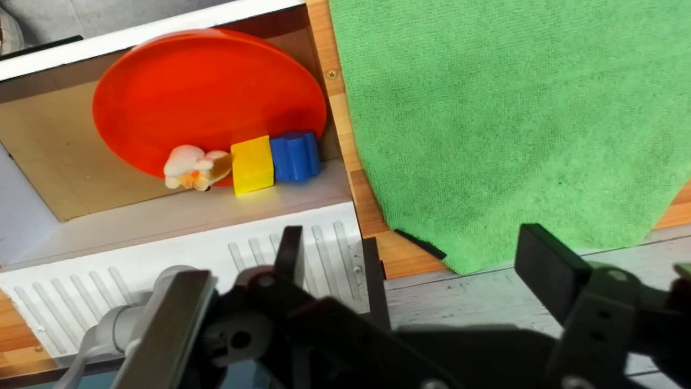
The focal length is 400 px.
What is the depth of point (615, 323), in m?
0.082
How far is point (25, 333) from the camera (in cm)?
38.6
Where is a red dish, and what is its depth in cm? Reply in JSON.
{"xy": [210, 91], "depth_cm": 33.4}
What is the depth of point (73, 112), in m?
0.372
